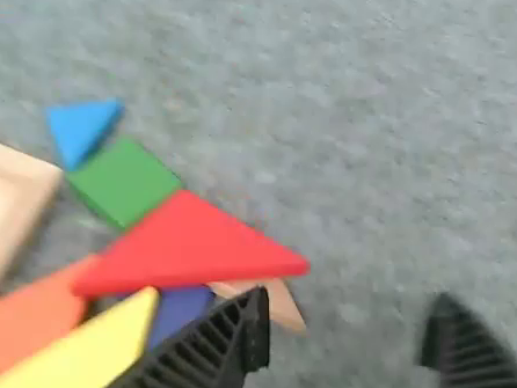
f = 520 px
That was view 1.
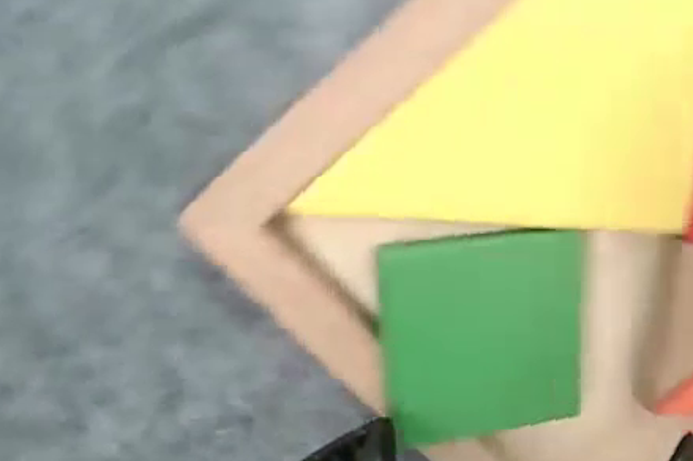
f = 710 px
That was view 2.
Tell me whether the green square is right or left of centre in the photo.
right

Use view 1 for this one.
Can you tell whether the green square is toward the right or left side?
left

